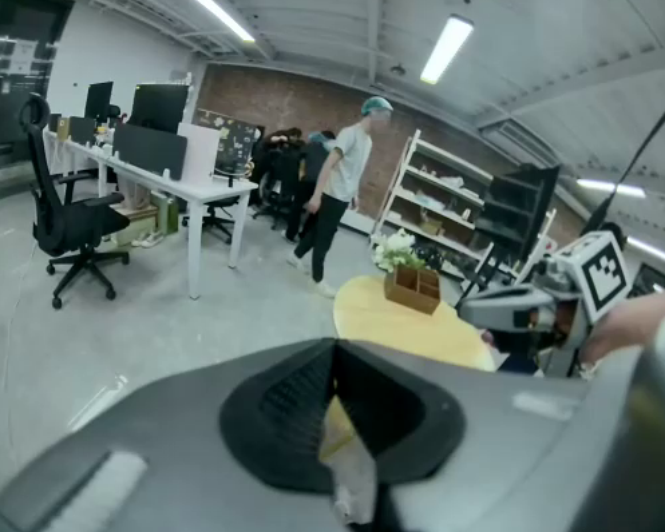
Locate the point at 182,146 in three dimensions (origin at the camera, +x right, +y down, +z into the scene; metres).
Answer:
(-0.776, -0.592, 0.776)

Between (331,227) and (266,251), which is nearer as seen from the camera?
(331,227)

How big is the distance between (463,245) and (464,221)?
0.574 meters

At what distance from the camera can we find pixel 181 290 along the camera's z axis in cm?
123.7

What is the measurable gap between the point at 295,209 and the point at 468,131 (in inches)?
134.31

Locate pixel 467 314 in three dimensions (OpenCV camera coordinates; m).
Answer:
(0.150, 0.058, 0.202)

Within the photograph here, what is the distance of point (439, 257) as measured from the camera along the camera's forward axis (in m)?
3.145

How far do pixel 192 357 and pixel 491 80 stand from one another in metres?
3.949

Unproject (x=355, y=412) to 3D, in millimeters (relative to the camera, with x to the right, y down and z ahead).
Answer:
(12, 80, 99)

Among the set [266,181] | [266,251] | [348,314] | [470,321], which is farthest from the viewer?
[266,181]

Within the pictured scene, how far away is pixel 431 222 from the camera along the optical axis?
3.010 metres

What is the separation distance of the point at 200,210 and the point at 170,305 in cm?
66.9

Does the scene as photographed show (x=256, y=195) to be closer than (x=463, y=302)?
No

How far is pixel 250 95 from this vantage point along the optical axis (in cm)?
296.6

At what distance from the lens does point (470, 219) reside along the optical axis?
3.114m

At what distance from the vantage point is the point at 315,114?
304.9 cm

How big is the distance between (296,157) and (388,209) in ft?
5.348

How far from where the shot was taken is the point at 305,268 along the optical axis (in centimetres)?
211.5

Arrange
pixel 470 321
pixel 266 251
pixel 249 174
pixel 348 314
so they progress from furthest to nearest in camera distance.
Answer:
pixel 266 251 → pixel 249 174 → pixel 348 314 → pixel 470 321

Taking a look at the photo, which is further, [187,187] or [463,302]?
[187,187]

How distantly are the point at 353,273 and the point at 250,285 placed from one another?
4.045 feet

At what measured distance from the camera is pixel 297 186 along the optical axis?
2.228 m

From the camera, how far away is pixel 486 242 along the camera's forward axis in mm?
3303
